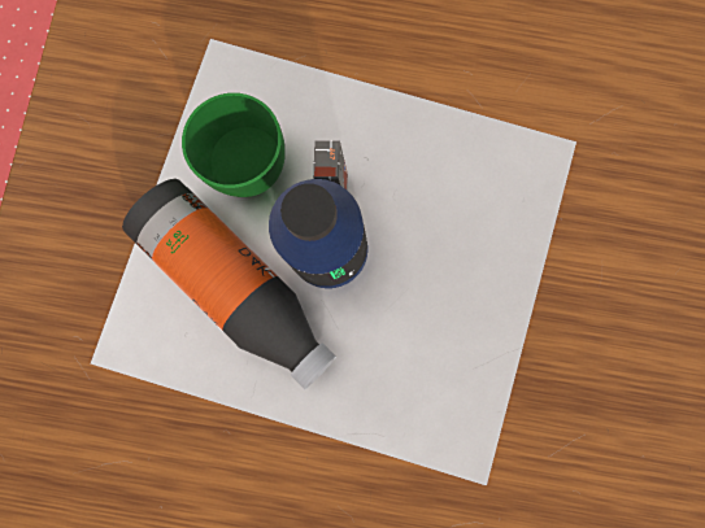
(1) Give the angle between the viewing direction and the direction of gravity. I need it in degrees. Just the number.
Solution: 9
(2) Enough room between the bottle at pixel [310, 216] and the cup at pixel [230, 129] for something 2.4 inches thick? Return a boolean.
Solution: false
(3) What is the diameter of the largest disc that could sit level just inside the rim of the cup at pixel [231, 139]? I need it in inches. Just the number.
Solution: 2.4
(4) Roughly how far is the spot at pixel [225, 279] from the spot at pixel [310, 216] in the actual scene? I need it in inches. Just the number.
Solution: 4.1
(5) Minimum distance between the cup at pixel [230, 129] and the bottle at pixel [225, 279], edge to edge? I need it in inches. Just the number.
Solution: 0.4
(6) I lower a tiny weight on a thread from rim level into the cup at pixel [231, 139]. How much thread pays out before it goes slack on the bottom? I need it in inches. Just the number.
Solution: 1.9
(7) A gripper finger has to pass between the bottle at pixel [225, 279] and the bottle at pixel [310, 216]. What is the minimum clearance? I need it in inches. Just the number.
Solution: 0.4
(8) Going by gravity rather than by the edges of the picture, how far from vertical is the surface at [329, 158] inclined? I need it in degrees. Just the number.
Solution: 90
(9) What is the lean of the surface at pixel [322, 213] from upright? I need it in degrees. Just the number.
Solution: 90
